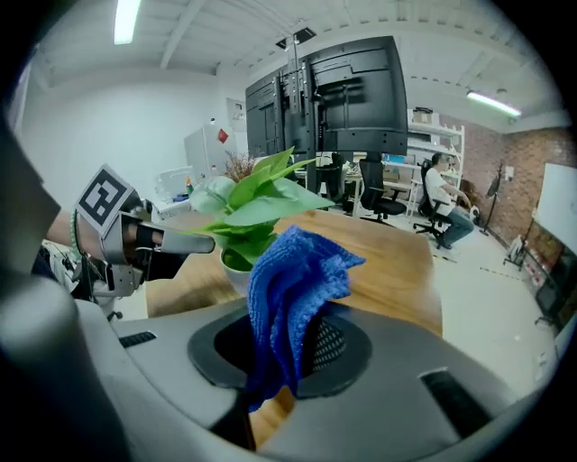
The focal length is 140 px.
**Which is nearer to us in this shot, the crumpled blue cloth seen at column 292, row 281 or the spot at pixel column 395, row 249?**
the crumpled blue cloth seen at column 292, row 281

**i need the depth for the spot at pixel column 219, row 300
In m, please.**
0.194 meters

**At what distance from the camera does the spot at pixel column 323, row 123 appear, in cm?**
62.4 centimeters

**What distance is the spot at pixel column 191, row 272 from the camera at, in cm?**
25.2 centimeters

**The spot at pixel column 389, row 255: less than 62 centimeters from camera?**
yes

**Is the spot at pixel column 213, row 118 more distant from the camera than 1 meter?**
yes

